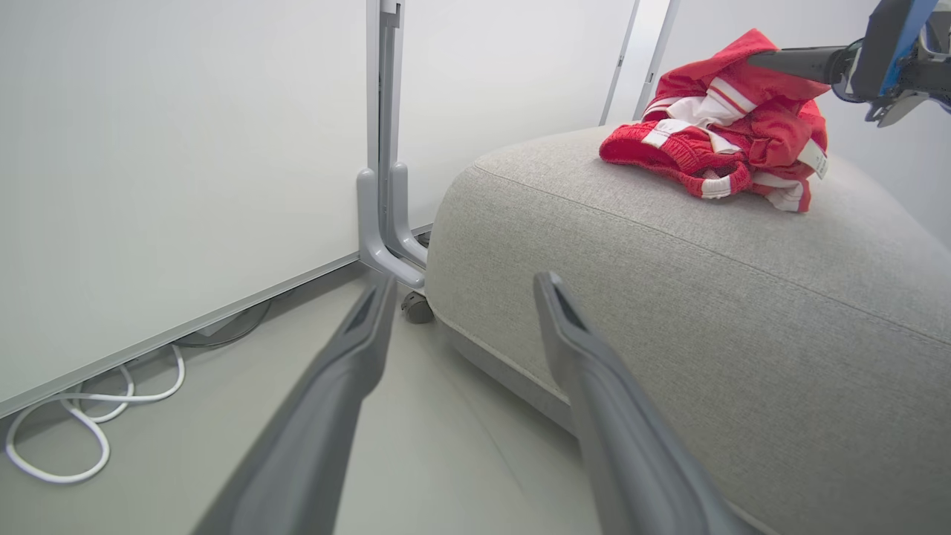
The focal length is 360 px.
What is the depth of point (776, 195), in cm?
33.6
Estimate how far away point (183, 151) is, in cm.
41.5
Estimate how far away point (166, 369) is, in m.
0.51
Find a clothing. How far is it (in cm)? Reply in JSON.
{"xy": [728, 136], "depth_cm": 34.1}
